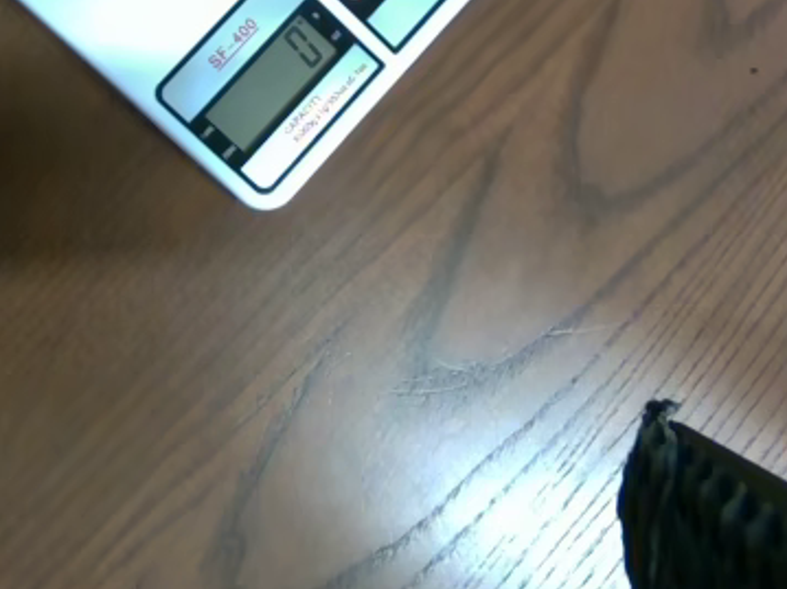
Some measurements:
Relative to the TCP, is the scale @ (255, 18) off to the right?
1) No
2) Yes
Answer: 1
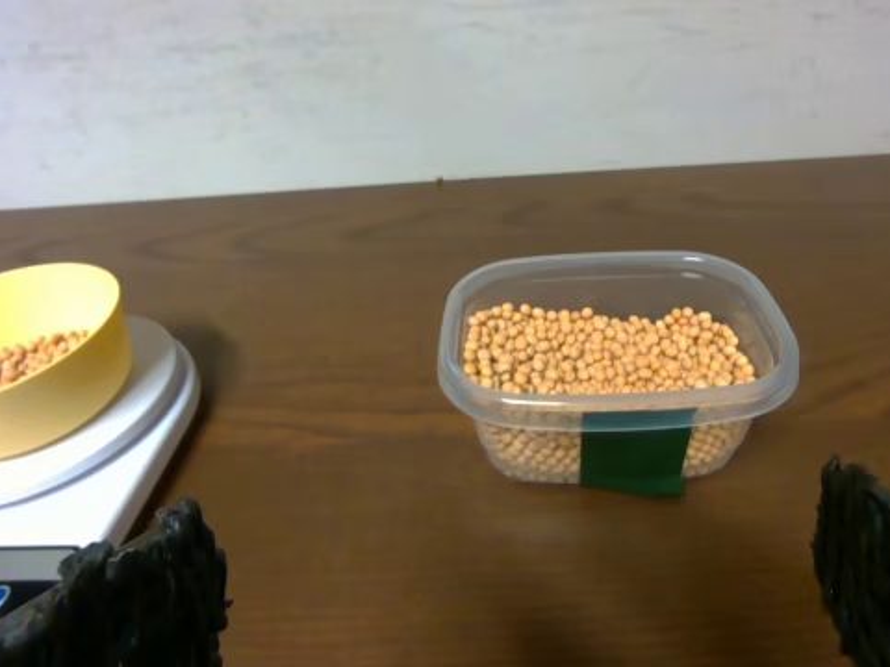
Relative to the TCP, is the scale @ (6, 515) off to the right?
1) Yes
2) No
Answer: 2
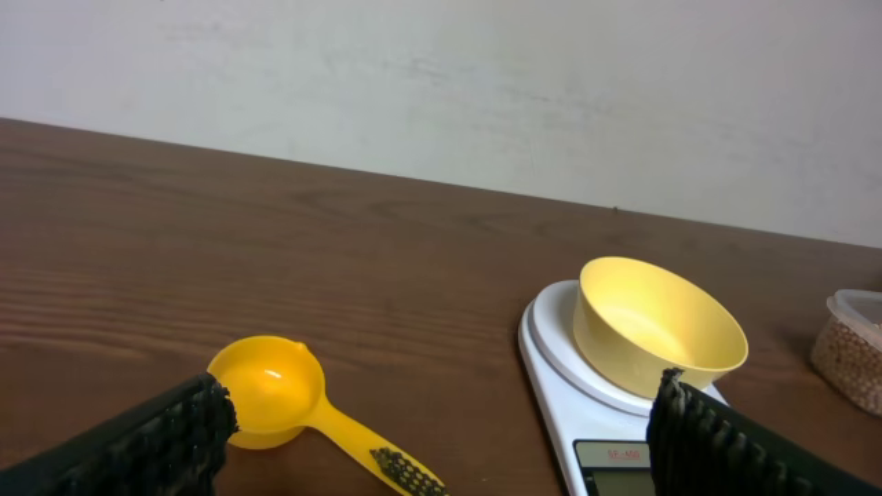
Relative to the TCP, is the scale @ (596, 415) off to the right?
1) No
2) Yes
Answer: 2
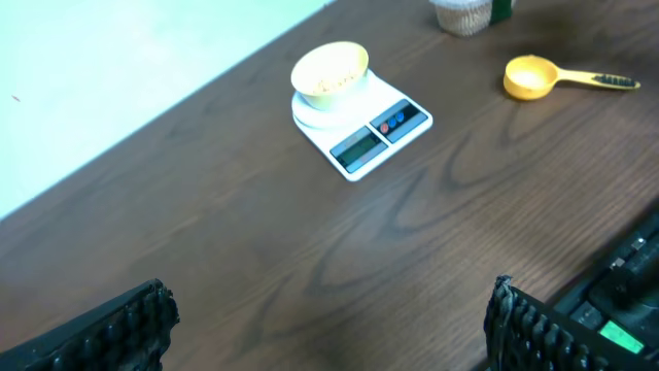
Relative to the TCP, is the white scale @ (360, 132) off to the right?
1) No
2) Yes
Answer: 2
